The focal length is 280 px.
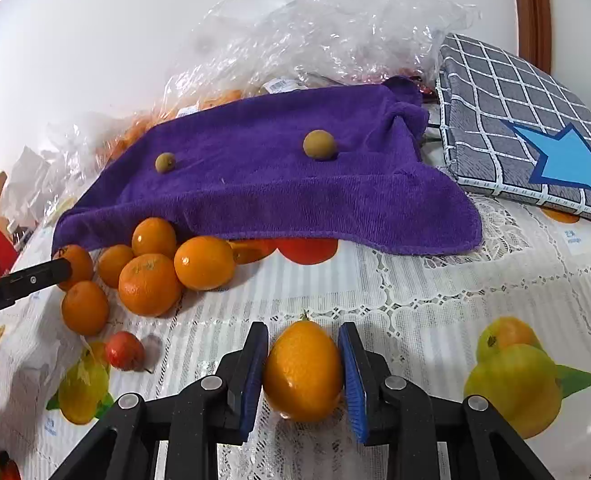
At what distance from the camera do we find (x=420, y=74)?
0.888 ft

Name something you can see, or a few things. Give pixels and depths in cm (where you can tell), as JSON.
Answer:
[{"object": "blue star", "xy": [537, 142]}, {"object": "small red fruit", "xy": [125, 351], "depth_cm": 12.2}, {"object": "fruit-printed lace tablecloth", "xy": [456, 314]}]

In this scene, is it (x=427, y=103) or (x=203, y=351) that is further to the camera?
(x=427, y=103)

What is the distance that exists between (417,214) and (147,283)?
0.15 meters

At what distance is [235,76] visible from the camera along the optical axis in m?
0.39

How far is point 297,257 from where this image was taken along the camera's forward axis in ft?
0.54

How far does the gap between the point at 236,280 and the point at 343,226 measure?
0.07 meters

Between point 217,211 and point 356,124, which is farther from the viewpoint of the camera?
point 356,124

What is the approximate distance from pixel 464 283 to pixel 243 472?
0.14 metres

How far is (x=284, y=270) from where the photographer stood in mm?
160

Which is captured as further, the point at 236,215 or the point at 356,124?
the point at 356,124

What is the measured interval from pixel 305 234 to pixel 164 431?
13.2 centimetres

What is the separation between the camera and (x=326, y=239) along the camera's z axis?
170 millimetres

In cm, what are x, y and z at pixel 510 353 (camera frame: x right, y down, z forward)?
(10.1, 5.1, 9.4)

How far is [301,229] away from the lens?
0.17 meters

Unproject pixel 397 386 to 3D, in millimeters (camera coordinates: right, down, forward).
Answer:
(31, 44, 71)

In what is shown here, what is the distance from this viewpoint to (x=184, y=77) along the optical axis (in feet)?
1.29

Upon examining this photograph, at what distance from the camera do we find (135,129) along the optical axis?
0.41m
